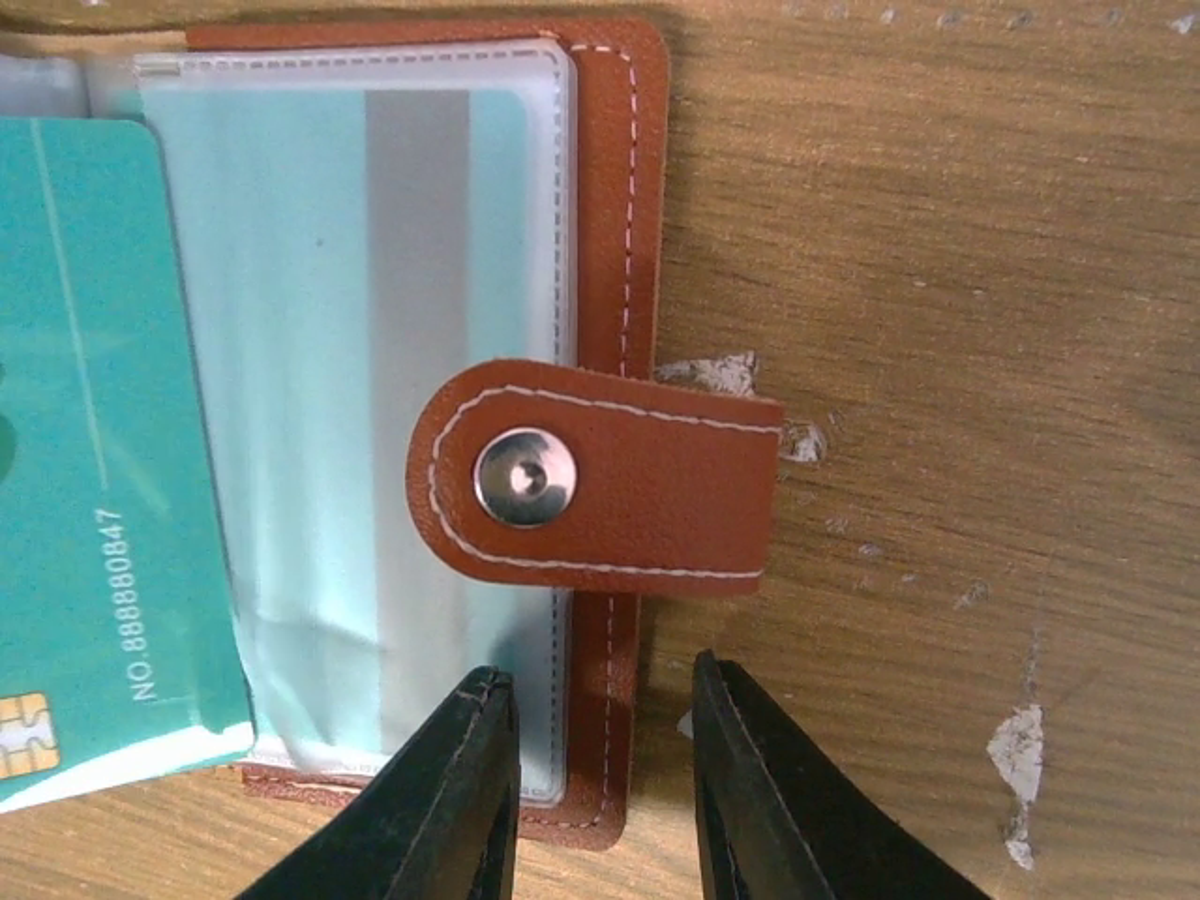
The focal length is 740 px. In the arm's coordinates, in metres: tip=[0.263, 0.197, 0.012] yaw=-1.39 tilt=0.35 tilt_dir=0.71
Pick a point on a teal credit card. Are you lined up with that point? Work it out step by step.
Teal credit card: pixel (122, 685)
Spot straight below the gripper: (606, 705)
Error right in the picture ≈ -0.063 m
Error up in the picture ≈ 0.002 m
Picture right, in the arm's axes = (cos(yaw), sin(yaw)) = (cos(-1.39), sin(-1.39)) = (0.180, -0.984)
Picture up, in the arm's axes = (-sin(yaw), cos(yaw)) = (0.984, 0.180)
Move = error right × picture right + error up × picture up = -0.063 × (0.180, -0.984) + 0.002 × (0.984, 0.180) = (-0.009, 0.062) m
Goal = tip + move = (0.263, 0.197) + (-0.009, 0.062) = (0.254, 0.259) m
Distance to move = √((-0.009)² + 0.062²) = 0.063 m
Lined up (within 0.02 m)? 0.063 ≥ 0.02, so no
